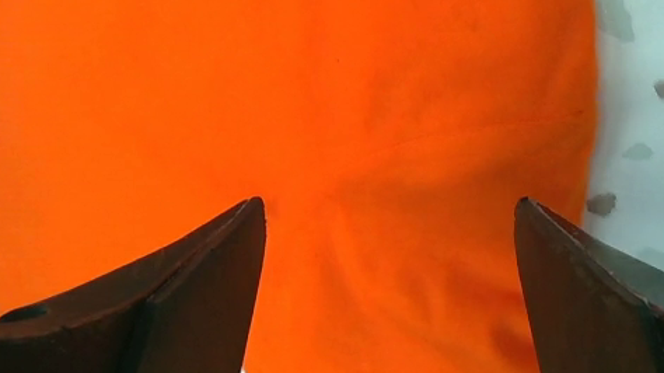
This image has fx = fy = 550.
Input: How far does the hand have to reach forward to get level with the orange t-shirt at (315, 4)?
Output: About 3.7 inches.
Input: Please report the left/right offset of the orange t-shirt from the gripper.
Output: Best guess: 1.1 inches to the left.
